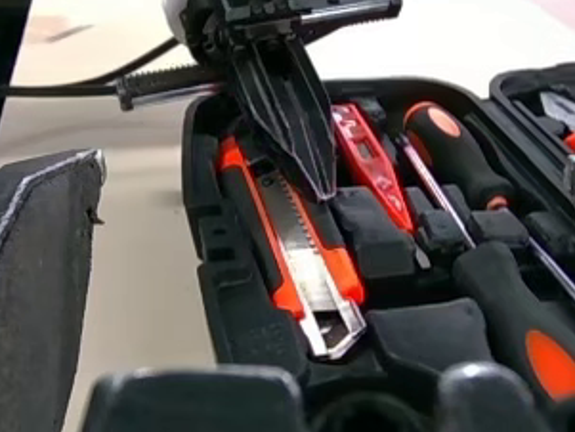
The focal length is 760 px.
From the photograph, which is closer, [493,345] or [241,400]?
[241,400]

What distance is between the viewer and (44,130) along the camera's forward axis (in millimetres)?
371

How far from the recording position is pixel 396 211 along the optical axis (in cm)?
28.3

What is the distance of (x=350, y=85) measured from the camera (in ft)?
1.200

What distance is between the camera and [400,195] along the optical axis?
11.62 inches

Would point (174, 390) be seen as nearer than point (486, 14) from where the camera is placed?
Yes

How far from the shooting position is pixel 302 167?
0.916 feet

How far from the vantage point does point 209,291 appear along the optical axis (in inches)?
9.33

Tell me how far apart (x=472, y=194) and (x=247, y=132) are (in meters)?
0.093

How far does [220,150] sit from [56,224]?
0.222 metres

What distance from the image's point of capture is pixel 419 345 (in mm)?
223

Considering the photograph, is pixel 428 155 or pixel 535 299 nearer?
pixel 535 299

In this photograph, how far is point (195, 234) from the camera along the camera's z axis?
0.265 meters

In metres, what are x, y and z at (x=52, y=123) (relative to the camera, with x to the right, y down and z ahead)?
(-0.117, -0.047, 0.378)

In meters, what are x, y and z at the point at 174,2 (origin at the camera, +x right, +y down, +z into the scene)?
(-0.047, -0.090, 0.313)

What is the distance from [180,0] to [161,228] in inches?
3.69

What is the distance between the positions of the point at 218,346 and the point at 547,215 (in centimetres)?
13.8

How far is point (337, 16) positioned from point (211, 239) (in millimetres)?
114

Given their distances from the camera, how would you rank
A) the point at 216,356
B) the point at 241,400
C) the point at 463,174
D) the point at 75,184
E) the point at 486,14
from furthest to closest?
the point at 486,14, the point at 463,174, the point at 216,356, the point at 75,184, the point at 241,400

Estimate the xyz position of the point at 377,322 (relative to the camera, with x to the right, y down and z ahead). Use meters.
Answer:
(0.027, 0.031, 0.229)

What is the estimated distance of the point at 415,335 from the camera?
226mm

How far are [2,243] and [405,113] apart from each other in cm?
31.6

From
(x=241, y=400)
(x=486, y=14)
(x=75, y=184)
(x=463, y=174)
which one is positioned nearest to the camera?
(x=241, y=400)
